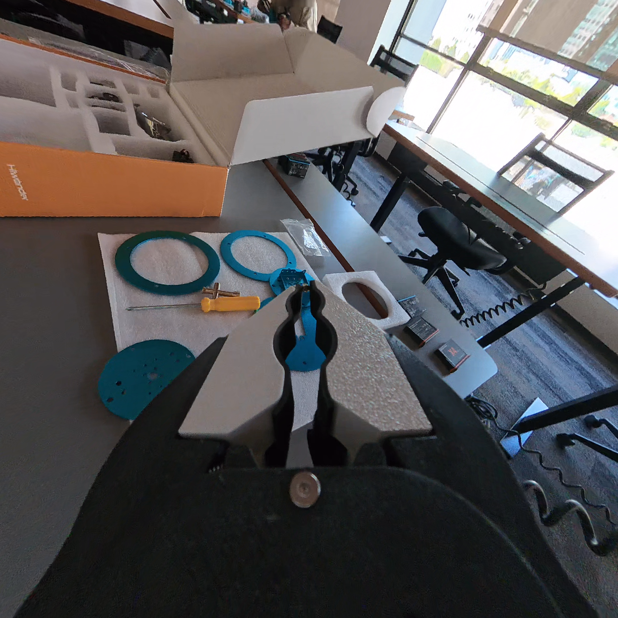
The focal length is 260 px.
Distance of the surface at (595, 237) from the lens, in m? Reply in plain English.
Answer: It's roughly 2.34 metres from the lens.
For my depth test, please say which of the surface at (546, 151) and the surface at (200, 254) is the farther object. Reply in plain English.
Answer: That's the surface at (546, 151).
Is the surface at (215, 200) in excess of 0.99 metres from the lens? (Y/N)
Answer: N
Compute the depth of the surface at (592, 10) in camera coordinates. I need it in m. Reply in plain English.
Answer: 2.09 metres.
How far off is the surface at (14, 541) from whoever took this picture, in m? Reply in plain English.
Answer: 0.16 metres or so.
